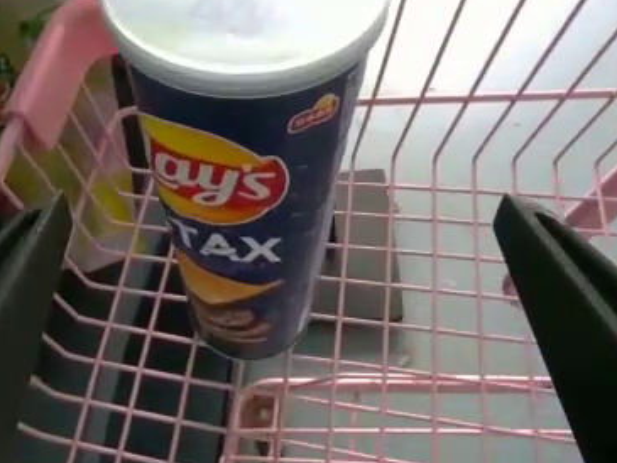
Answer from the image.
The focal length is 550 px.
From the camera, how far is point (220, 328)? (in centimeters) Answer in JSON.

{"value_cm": 25}

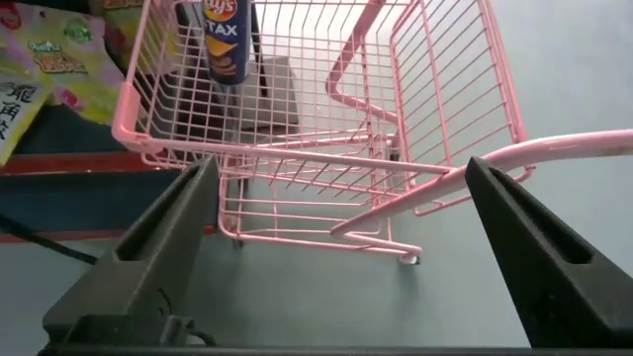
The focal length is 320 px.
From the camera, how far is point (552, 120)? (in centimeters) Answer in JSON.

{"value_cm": 137}

